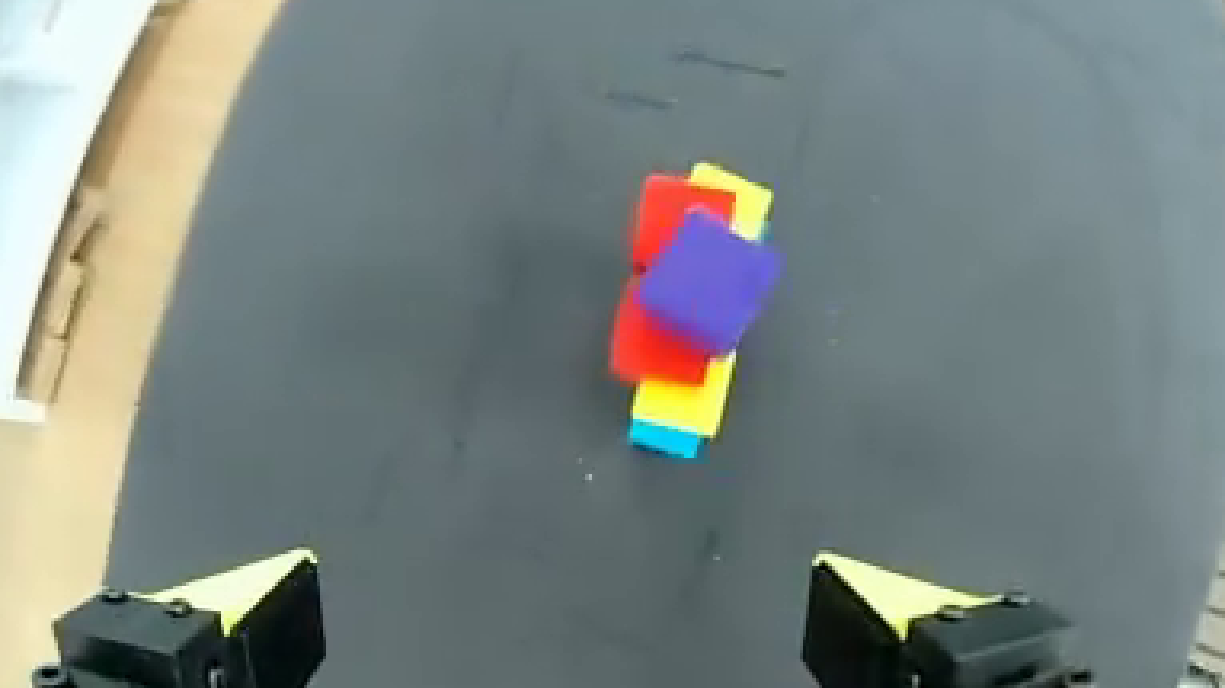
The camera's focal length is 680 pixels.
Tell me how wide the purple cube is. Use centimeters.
3.2
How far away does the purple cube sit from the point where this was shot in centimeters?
18.9
